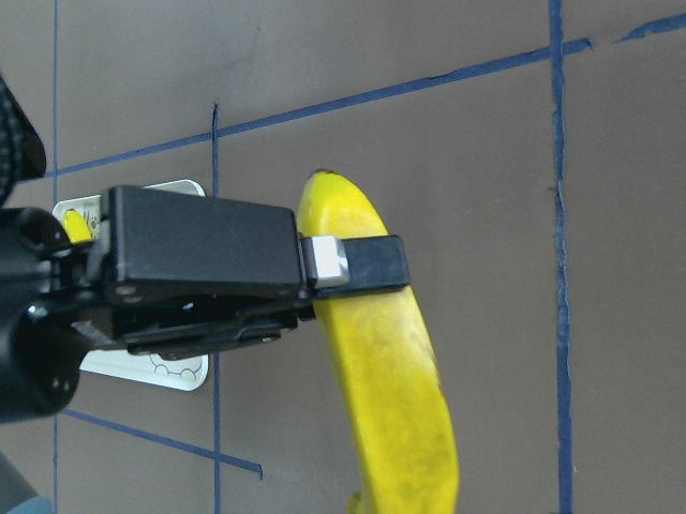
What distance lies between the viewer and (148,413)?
0.685 metres

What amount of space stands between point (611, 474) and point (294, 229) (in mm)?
337

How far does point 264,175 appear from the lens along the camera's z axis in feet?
1.861

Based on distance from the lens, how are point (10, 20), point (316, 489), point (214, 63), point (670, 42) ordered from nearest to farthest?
point (670, 42)
point (316, 489)
point (214, 63)
point (10, 20)

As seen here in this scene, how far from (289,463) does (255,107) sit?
403mm

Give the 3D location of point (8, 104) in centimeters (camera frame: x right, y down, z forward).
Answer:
(-11.4, -5.1, 16.7)

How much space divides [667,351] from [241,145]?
46.9cm

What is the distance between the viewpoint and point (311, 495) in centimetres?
52.4

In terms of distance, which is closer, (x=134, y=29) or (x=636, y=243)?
(x=636, y=243)

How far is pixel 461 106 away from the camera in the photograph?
435 mm

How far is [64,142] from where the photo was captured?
2.701ft

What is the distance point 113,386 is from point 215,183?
0.358 m

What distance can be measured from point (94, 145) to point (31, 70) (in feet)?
0.888

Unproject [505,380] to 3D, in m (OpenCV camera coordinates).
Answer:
(0.134, 0.104, 0.411)

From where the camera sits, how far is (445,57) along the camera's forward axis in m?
0.444

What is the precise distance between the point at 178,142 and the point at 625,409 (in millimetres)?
579

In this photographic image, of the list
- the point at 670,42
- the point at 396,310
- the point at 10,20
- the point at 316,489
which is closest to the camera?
the point at 396,310

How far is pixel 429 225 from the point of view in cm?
45.1

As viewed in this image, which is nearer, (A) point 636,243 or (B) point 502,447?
(A) point 636,243

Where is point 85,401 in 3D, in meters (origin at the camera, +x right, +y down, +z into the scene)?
(-0.407, 0.229, 0.777)

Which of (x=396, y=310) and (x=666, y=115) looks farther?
(x=666, y=115)

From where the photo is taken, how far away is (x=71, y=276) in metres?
0.167

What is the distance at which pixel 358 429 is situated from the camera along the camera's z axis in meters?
0.188
